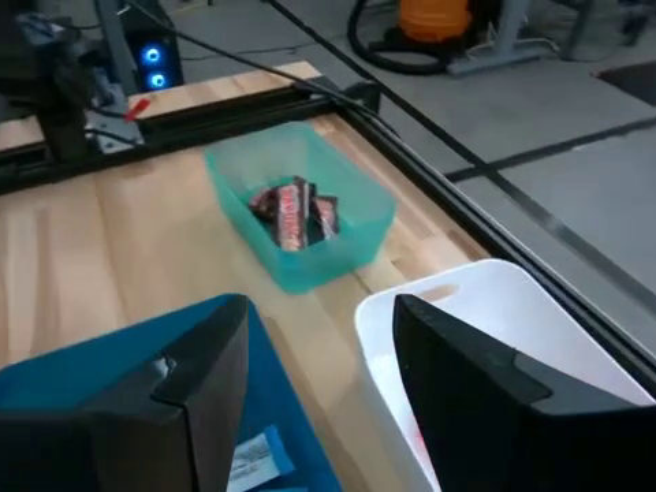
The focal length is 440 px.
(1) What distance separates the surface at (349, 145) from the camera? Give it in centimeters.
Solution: About 60.0 cm.
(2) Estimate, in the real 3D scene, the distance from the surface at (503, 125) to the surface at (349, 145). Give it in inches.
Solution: About 78.9 in, straight-line.
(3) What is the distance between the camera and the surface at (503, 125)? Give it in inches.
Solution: 92.2 in from the camera.
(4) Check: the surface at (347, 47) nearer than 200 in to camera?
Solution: yep
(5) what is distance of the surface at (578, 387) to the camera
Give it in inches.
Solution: Close to 2.6 in.
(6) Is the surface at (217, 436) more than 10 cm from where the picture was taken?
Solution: nope
